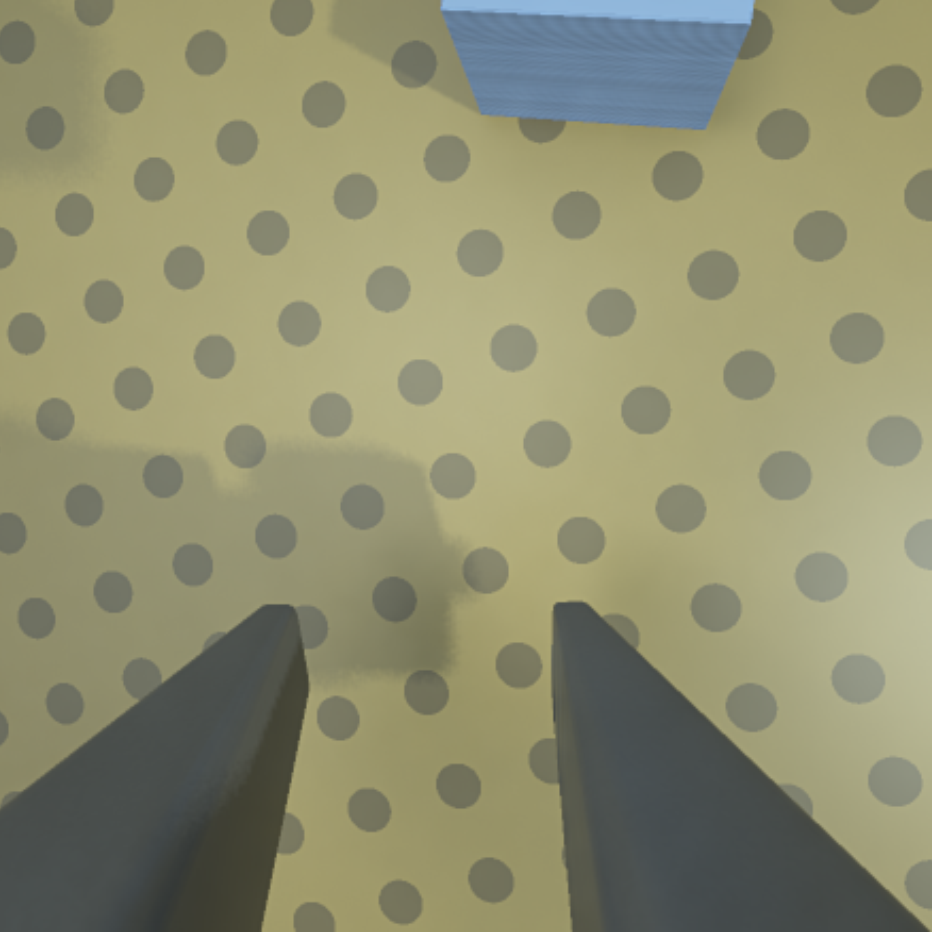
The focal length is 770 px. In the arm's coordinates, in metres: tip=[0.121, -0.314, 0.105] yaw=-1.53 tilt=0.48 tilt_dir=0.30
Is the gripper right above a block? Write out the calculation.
Block: pixel (601, 11)
Where the gripper would land: (473, 574)
Gap right in the picture ~ 0.027 m
Gap up in the picture ~ 0.092 m
Picture right, in the arm's axes = (cos(yaw), sin(yaw)) = (cos(-1.53), sin(-1.53)) = (0.041, -0.999)
Picture up, in the arm's axes = (-sin(yaw), cos(yaw)) = (0.999, 0.041)
Move = gap right * picture right + gap up * picture up = 0.027 * (0.041, -0.999) + 0.092 * (0.999, 0.041) = (0.093, -0.023) m
New position = tip + move = (0.121, -0.314) + (0.093, -0.023) = (0.214, -0.337) m
Distance to move = sqrt(0.093**2 + (-0.023)**2) = 0.096 m
Lined up (within 0.02 m)? 0.096 >= 0.02, so no
